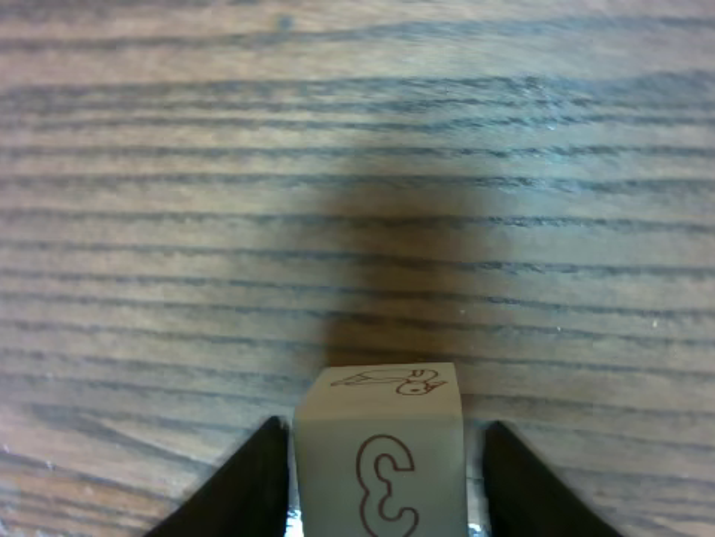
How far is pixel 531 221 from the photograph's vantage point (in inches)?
4.20

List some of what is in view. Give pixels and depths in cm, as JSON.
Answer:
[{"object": "pale wooden cube", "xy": [379, 476], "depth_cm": 8.0}]

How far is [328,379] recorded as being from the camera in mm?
100

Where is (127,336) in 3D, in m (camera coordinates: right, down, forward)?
(-0.056, 0.017, 0.124)

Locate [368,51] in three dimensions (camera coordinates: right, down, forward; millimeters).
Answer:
(3, -49, 109)

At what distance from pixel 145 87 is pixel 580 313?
114 millimetres

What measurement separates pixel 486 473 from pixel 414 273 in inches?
1.80

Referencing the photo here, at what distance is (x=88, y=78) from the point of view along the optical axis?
11.9 centimetres

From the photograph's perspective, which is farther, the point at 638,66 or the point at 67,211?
the point at 67,211

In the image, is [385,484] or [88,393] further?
[88,393]

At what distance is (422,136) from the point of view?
0.109 meters

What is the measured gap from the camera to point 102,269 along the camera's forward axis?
0.123 metres

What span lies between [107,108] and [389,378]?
0.091m

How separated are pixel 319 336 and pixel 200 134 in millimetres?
55

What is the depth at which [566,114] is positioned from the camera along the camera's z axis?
10.4 cm

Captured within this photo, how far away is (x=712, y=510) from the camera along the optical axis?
106 millimetres

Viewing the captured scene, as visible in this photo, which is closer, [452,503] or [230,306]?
[452,503]

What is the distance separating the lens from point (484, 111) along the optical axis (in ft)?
0.348
